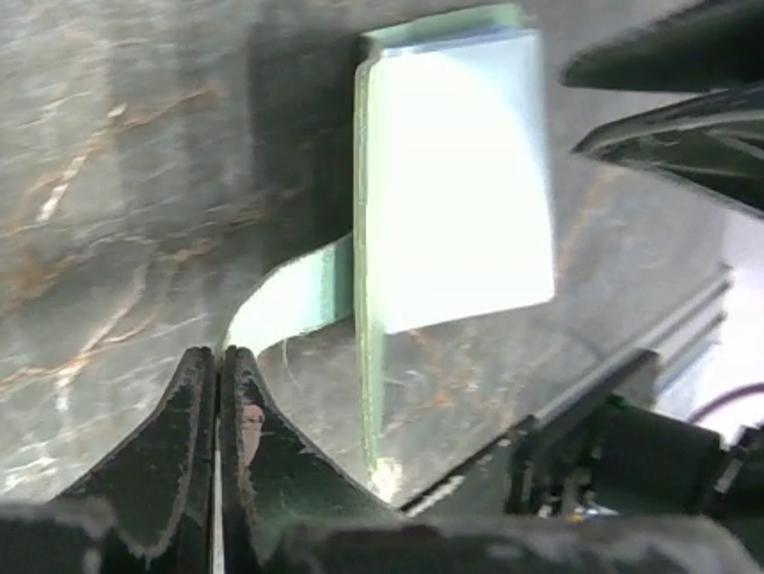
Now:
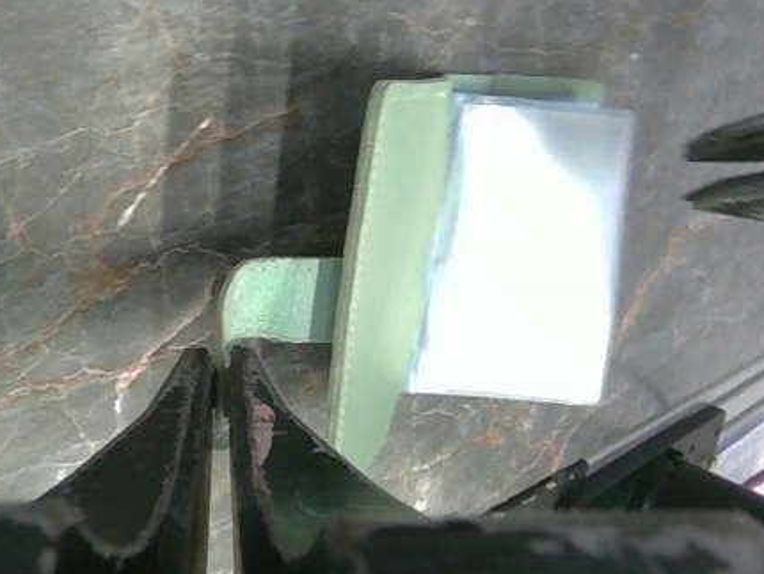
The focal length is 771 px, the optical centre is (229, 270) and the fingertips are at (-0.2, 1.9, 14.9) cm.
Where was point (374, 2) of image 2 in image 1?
out of view
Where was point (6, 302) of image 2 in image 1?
out of view
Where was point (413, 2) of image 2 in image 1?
out of view
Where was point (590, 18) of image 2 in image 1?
out of view
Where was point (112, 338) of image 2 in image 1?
[48, 335]
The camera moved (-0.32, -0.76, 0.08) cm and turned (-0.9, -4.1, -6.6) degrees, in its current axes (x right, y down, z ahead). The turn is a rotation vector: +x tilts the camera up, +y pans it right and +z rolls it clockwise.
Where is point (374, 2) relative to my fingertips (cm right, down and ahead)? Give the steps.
Same point in image 1: out of view, so can't triangulate
Depth by eye ≈ 19.9 cm
Right of the camera = (x - centre x) · depth / focal length = (374 - 229) · 19.9 / 771 = 3.7 cm
Down from the camera = (y - centre y) · depth / focal length = (2 - 270) · 19.9 / 771 = -6.9 cm
From the fingertips = (right, down, depth) - fingertips = (3.7, -6.9, 19.9) - (-0.2, 1.9, 14.9) = (3.9, -8.8, 5.0) cm
Would the fingertips close on that exact spot? no
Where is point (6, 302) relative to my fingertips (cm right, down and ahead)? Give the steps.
Same point in image 1: out of view, so can't triangulate
Depth by eye ≈ 15.9 cm
Right of the camera = (x - centre x) · depth / focal length = (6 - 229) · 15.9 / 771 = -4.6 cm
Down from the camera = (y - centre y) · depth / focal length = (302 - 270) · 15.9 / 771 = 0.7 cm
From the fingertips = (right, down, depth) - fingertips = (-4.6, 0.7, 15.9) - (-0.2, 1.9, 14.9) = (-4.4, -1.2, 1.0) cm
Would the fingertips close on that exact spot? no
